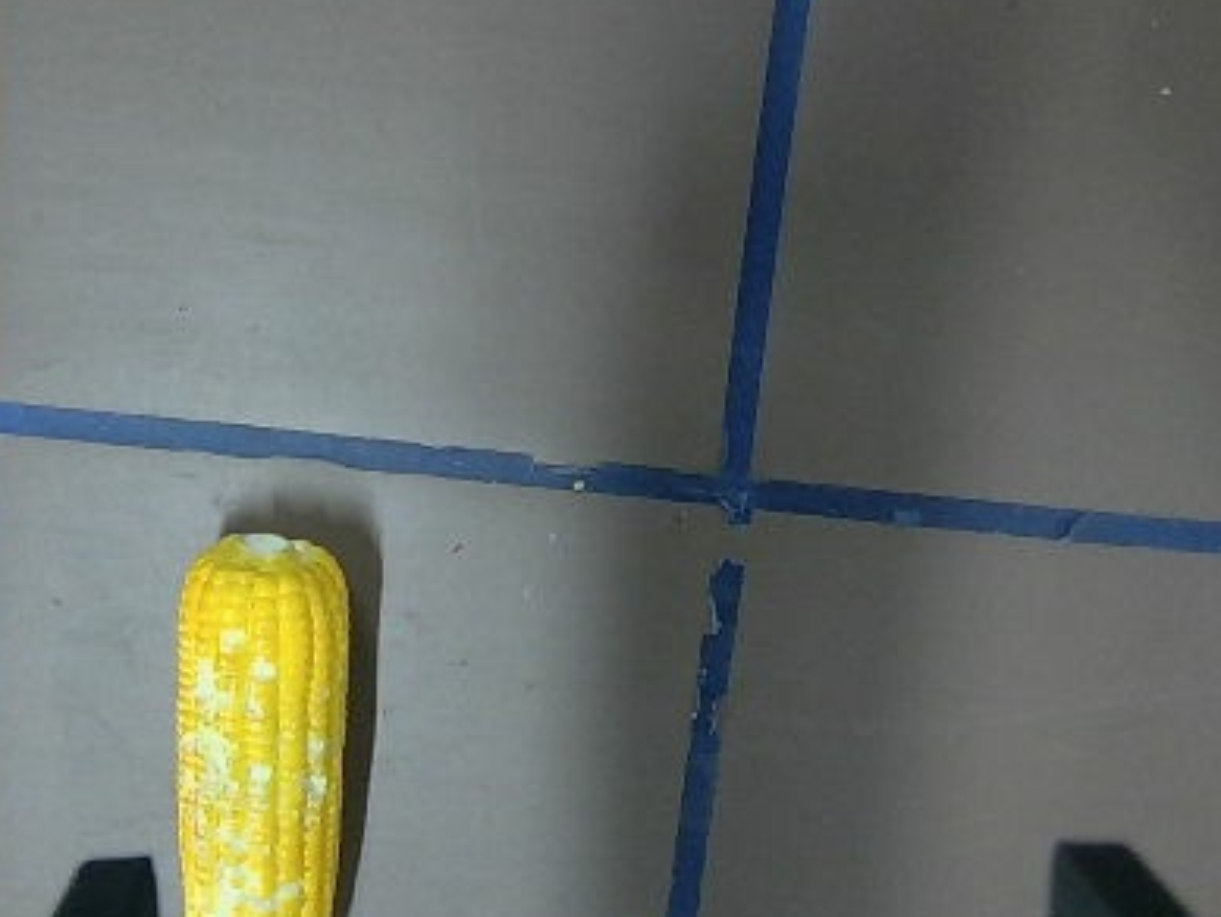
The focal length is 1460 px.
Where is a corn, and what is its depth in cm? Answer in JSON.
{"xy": [265, 626], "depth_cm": 40.9}
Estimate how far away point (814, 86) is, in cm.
42.4
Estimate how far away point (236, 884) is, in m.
0.42
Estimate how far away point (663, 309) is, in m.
0.44
